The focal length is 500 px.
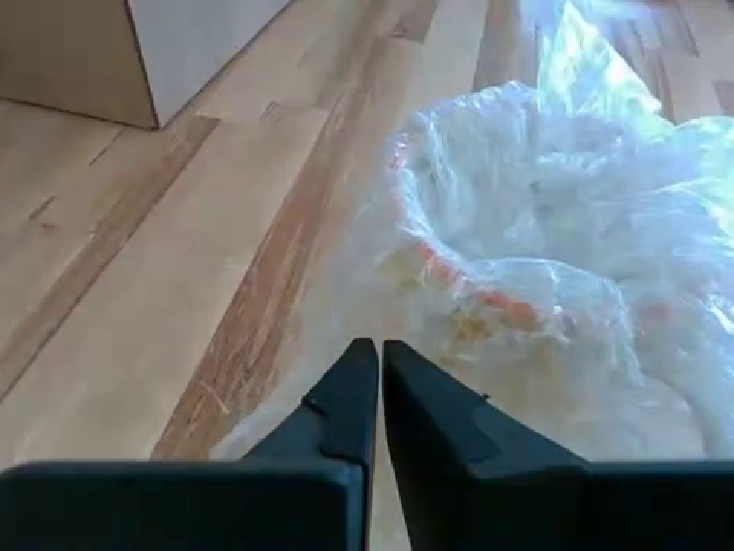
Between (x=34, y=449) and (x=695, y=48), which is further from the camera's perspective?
(x=695, y=48)

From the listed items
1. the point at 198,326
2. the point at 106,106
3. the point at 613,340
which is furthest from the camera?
the point at 106,106

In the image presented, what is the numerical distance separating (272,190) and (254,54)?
16.8cm

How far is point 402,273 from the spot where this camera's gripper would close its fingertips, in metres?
0.034

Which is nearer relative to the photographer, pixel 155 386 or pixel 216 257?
pixel 155 386

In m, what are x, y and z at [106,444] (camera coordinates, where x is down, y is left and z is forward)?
(0.066, 0.102, 0.186)

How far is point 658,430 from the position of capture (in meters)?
0.133

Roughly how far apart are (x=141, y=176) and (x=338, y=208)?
0.398 feet

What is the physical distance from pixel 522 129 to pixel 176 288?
0.169 m

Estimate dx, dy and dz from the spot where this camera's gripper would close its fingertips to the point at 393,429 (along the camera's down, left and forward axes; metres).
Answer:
(0.008, -0.001, -0.019)

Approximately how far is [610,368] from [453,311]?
0.043m

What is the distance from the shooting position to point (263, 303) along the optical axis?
0.235m

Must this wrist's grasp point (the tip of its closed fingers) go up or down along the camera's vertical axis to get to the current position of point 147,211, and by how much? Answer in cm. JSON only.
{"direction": "up", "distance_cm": 5.6}

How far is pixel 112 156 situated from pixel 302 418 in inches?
11.51

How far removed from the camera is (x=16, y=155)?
29.6cm

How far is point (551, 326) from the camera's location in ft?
0.410

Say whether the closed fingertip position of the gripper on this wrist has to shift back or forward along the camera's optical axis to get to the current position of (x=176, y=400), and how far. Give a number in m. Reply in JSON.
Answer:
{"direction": "forward", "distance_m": 0.090}

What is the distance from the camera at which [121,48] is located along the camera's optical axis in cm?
28.0

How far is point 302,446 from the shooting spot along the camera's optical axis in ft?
0.201

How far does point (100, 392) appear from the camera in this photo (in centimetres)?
19.9

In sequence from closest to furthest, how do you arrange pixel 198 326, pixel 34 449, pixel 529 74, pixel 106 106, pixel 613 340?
pixel 613 340 → pixel 34 449 → pixel 198 326 → pixel 106 106 → pixel 529 74

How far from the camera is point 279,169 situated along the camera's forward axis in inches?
11.85

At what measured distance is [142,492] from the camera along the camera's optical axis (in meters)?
0.033

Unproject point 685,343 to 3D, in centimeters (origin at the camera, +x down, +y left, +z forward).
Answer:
(1.9, -8.6, 13.8)

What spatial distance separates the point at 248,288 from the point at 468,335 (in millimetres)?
141

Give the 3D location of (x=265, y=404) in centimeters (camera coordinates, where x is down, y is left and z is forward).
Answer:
(5.4, 4.2, 20.2)
